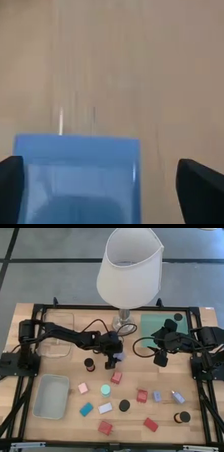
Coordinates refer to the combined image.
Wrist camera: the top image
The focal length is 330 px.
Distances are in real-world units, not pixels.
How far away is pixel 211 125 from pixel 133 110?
0.113 feet

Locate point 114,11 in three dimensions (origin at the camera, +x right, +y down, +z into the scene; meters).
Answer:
(0.001, -0.050, 0.168)

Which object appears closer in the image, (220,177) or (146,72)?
(220,177)

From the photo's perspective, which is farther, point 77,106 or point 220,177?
point 77,106

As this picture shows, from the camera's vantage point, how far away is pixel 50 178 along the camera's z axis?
102mm

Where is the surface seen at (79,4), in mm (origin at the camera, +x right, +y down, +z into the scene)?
(-17, -55, 167)

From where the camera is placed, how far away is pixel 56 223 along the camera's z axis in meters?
0.097

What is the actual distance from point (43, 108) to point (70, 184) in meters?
0.053

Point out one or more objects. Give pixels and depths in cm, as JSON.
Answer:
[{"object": "lavender-blue plug-like block", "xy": [75, 203], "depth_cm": 10.0}]

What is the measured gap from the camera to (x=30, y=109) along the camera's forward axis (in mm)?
145

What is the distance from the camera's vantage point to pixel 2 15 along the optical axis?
160mm

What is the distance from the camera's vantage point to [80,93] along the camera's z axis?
0.150m

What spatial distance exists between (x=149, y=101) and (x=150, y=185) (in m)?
0.038

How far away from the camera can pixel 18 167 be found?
0.096 m

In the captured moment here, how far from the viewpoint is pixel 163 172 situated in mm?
141

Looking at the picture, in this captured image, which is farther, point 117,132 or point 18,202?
point 117,132

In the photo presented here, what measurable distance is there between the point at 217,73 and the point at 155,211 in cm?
7.1

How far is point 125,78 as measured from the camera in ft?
0.509
